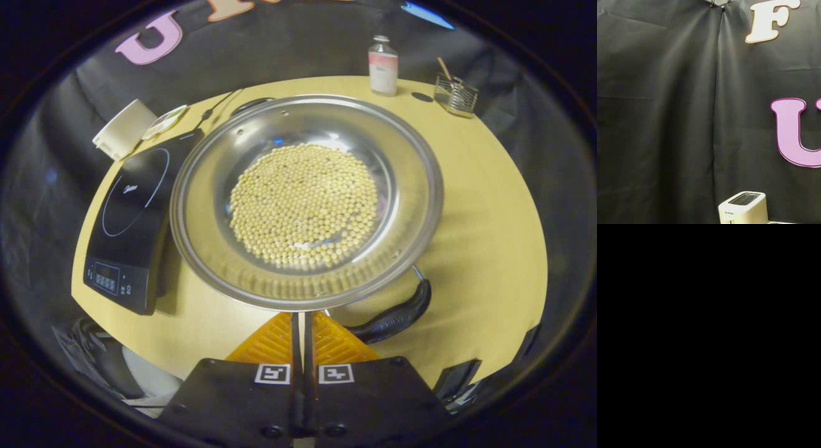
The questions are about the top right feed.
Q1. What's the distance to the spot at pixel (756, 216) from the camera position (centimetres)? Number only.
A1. 60.5

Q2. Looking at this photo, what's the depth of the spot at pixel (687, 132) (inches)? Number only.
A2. 34.3

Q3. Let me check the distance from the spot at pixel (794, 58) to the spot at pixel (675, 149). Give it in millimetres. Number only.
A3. 649

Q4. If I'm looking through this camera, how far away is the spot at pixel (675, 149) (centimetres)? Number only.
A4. 82.5

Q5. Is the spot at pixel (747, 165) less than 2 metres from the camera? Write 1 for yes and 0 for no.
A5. 1

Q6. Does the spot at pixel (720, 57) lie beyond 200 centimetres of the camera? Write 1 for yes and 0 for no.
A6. 0

